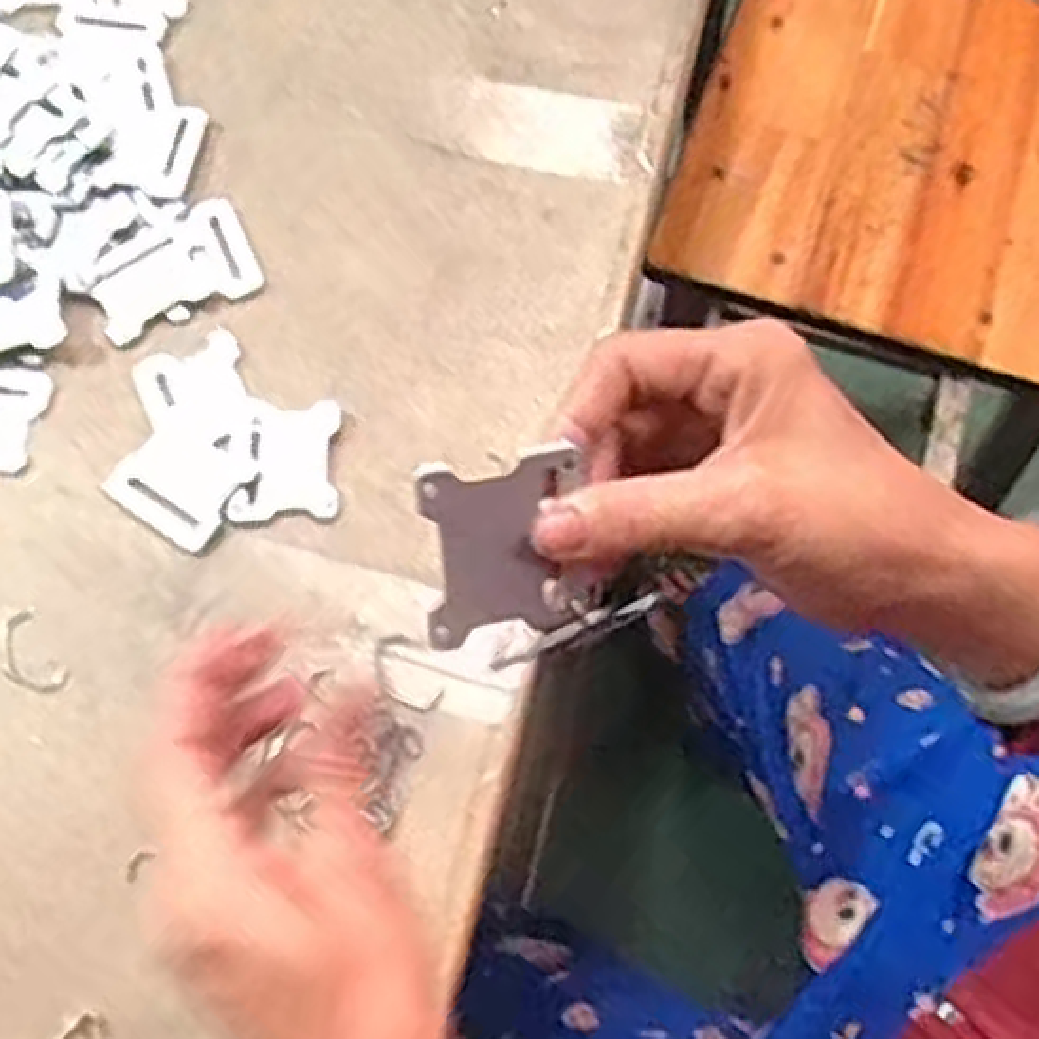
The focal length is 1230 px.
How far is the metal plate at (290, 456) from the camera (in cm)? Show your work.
Endpoints: (260, 401), (260, 526)
Real size ≈ 5.2 cm
Apparent size = 526 - 401 = 125 px
Depth = focal length × real size / apparent size = 1230 × 5.2 / 125 = 51.2 cm
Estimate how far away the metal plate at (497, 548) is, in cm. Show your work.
Endpoints: (542, 447), (542, 633)
Real size ≈ 4.8 cm
Apparent size = 633 - 447 = 186 px
Depth = focal length × real size / apparent size = 1230 × 4.8 / 186 = 31.7 cm
